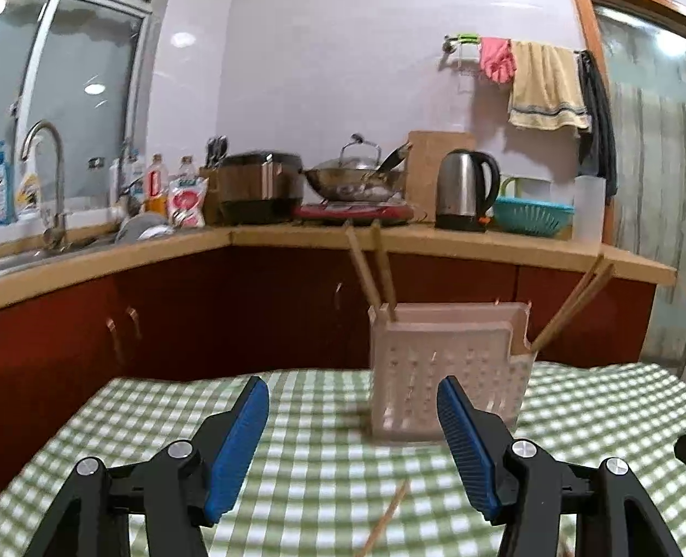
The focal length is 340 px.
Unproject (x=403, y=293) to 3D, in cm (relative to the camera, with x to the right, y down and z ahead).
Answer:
(13.5, 3.2, 74.1)

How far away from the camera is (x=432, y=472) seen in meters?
0.289

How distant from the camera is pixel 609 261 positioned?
1.768 ft

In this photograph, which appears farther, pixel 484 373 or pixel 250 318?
pixel 250 318

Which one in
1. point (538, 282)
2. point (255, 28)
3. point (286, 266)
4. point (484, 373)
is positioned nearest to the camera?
point (484, 373)

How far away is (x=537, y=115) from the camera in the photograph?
0.939 meters

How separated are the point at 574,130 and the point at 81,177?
6.173ft

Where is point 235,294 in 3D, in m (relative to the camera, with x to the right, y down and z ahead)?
(-0.303, 0.044, 0.916)

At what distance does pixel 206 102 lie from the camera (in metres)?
1.388

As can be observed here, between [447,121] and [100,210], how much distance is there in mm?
1314

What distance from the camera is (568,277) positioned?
59.8cm

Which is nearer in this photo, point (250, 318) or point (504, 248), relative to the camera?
point (504, 248)

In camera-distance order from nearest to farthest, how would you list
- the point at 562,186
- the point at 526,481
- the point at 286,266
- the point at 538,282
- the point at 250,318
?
the point at 526,481, the point at 538,282, the point at 286,266, the point at 250,318, the point at 562,186

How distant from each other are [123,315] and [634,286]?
1.079 metres

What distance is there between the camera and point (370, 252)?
0.748 m

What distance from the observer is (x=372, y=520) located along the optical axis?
0.233 m

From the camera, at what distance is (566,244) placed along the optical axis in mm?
748

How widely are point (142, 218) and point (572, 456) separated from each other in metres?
1.026

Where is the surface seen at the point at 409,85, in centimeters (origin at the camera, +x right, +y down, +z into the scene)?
(25.3, -76.0, 114.7)

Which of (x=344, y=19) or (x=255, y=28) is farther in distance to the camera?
(x=255, y=28)

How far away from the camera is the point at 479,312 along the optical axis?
0.357 m

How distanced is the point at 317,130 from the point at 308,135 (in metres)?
0.046

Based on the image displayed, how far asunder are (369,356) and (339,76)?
3.710 feet
